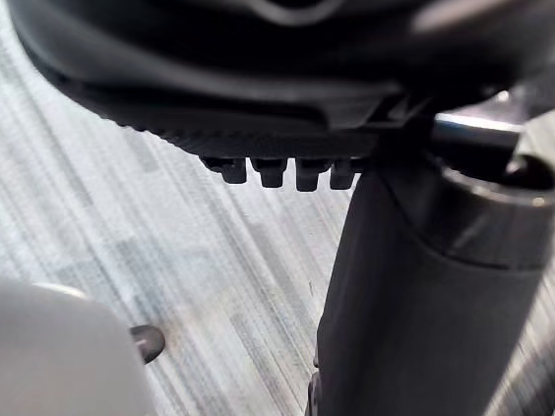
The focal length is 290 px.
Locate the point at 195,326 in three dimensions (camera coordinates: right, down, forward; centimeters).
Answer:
(-15.0, 21.9, 53.8)

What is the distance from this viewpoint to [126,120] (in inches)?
2.22

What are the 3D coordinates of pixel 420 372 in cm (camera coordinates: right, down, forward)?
(2.8, 3.2, 5.4)

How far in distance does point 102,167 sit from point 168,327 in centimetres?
30.5

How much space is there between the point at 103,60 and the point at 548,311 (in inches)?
56.38

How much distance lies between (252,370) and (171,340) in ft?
0.54

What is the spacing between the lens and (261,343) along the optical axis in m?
0.57

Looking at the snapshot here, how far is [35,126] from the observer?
0.52 meters

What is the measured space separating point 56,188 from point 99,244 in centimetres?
11.3

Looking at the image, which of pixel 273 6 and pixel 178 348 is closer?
pixel 273 6

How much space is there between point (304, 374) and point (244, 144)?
63.7cm

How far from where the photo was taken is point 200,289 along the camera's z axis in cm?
55.3

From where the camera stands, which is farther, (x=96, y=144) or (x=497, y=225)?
(x=96, y=144)

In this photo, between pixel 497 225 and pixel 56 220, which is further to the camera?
pixel 56 220

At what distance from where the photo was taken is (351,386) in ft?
0.21

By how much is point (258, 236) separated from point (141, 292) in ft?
0.77

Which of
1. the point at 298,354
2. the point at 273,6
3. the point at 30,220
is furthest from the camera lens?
the point at 298,354

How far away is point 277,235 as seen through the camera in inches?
24.67

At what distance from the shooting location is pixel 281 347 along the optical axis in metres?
0.58

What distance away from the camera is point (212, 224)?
0.58 metres

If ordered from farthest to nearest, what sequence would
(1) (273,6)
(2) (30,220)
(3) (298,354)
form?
(3) (298,354)
(2) (30,220)
(1) (273,6)

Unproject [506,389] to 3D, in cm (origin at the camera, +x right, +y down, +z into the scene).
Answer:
(68.4, 54.5, 79.9)

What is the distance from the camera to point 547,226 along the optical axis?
0.04 metres
